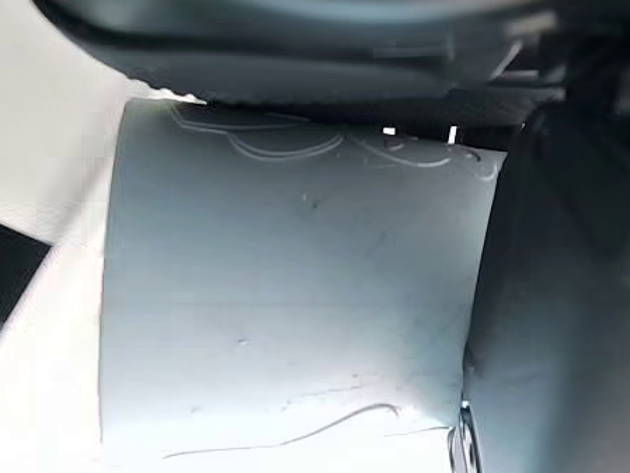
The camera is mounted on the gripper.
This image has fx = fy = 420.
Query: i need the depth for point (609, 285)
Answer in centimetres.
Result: Along the camera's viewing axis, point (609, 285) is 4.0 centimetres out.
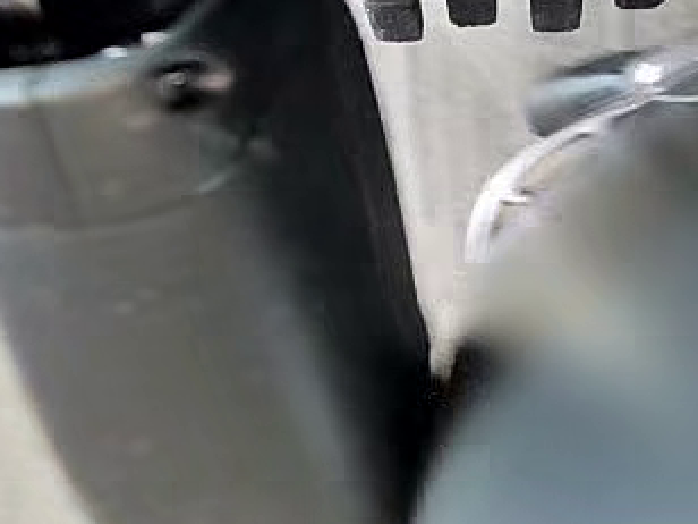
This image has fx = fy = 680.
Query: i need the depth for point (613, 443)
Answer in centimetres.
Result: Along the camera's viewing axis, point (613, 443) is 6.0 centimetres out.
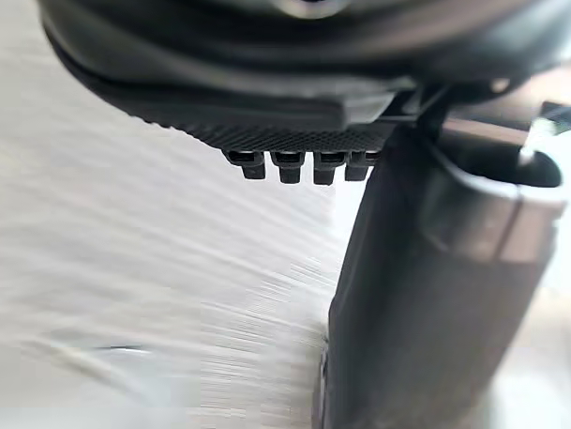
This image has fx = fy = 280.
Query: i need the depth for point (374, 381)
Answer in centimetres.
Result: Along the camera's viewing axis, point (374, 381) is 8.4 centimetres out.
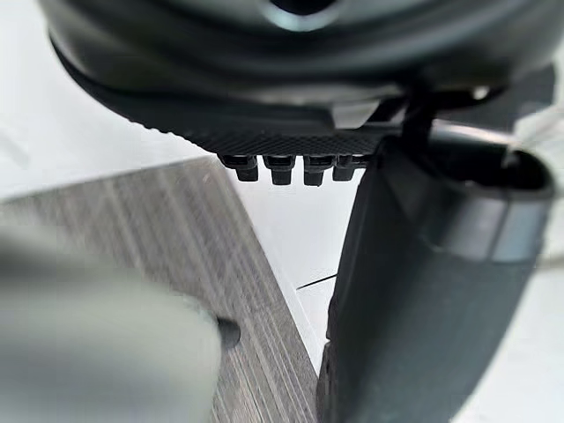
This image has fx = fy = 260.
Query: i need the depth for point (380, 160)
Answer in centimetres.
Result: Along the camera's viewing axis, point (380, 160) is 5.0 centimetres out.
